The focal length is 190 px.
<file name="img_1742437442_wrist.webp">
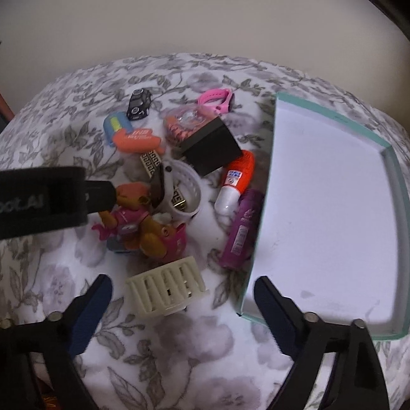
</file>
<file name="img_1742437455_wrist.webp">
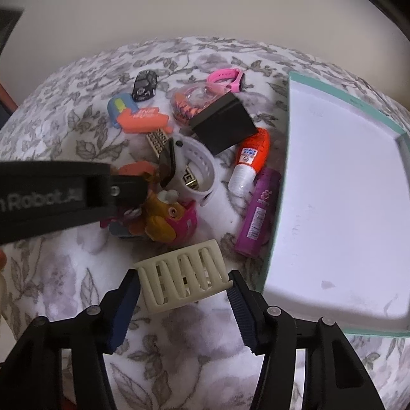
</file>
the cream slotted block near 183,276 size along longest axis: 5.0cm
